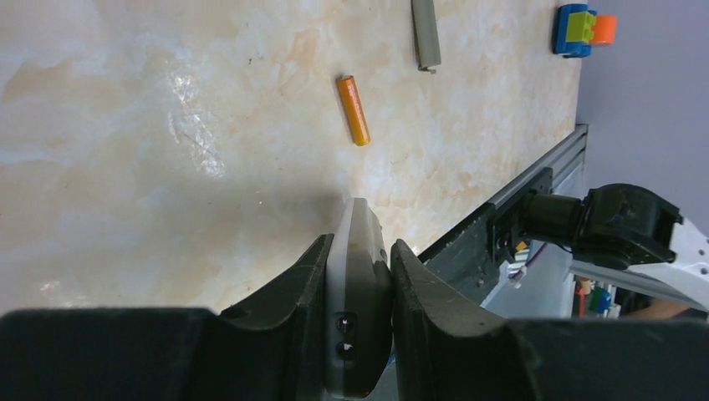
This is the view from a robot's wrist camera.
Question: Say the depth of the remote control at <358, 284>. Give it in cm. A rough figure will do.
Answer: 10 cm

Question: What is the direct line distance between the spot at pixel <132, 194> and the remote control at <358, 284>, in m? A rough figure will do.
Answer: 0.11 m

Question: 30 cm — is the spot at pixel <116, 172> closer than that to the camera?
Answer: yes

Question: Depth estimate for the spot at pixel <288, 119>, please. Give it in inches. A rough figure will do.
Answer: 8 in

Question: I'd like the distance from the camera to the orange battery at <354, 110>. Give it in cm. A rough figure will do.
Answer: 22 cm

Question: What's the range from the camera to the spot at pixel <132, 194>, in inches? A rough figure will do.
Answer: 6 in

